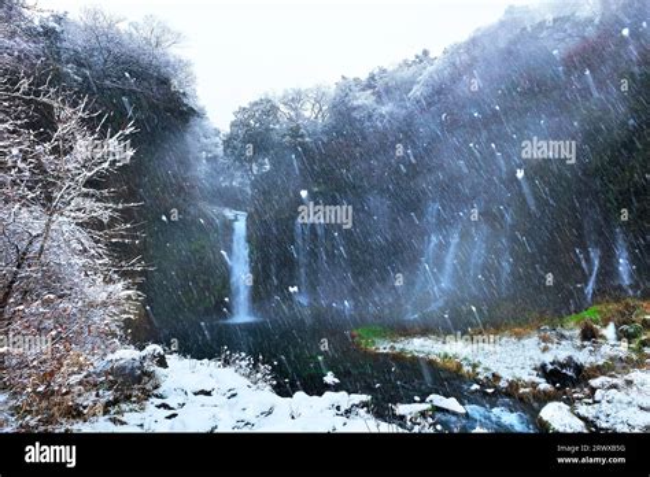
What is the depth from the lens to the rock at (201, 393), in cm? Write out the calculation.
Edges: (192, 392), (212, 392)
True size across the view ≈ 32.3 cm
Size in pixels = 212 − 192 = 20 px
Focal length ≈ 360 px
Distance = focal length × true size ÷ size in pixels = 360 × 32.3 ÷ 20 = 581.4 cm
